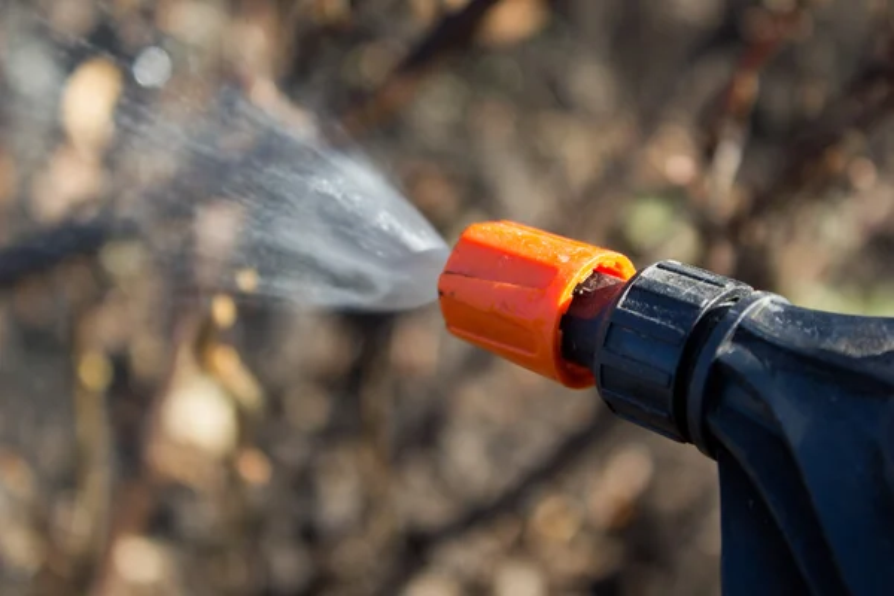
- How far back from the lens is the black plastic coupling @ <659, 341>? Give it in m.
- 0.208 m
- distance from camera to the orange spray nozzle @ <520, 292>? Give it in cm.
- 22.3 cm
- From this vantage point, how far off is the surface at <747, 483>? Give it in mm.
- 207 mm
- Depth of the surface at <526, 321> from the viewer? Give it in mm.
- 221 mm
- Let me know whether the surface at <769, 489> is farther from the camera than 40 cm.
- nope
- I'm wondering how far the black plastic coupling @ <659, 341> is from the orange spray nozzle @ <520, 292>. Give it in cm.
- 2.4 cm
